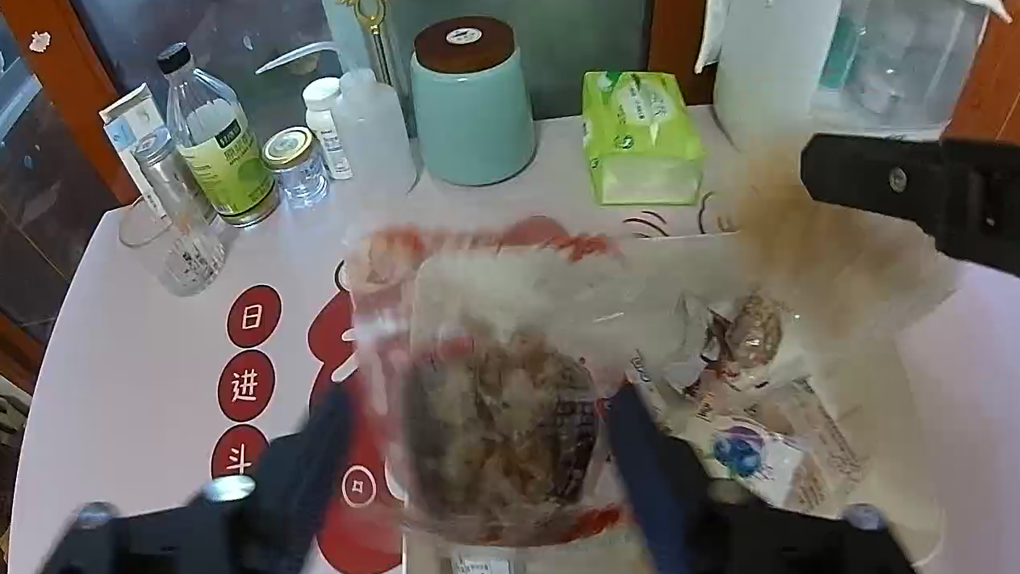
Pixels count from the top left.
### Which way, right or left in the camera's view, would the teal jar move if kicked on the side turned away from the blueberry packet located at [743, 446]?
right

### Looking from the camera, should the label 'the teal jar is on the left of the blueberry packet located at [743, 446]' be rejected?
no

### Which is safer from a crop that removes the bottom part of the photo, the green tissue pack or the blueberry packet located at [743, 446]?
the green tissue pack

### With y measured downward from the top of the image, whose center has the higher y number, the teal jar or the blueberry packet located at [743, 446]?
the blueberry packet

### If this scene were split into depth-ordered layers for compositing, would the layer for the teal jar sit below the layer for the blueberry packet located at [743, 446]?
yes

